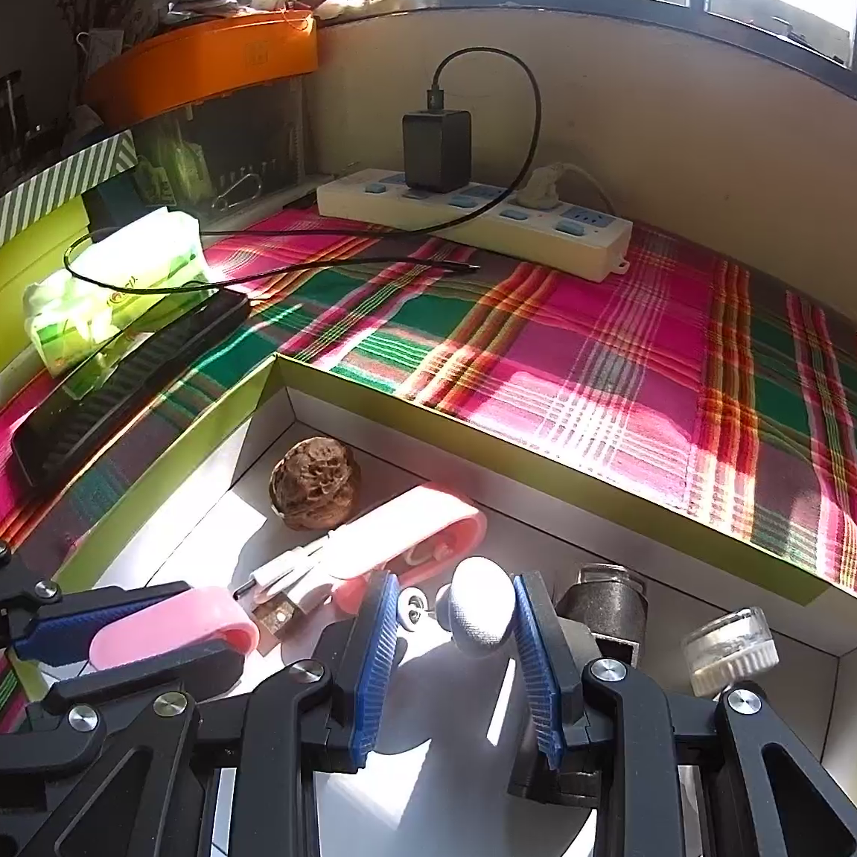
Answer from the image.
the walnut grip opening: 1 inch.
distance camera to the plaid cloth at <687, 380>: 8 inches.
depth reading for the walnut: 5 inches.
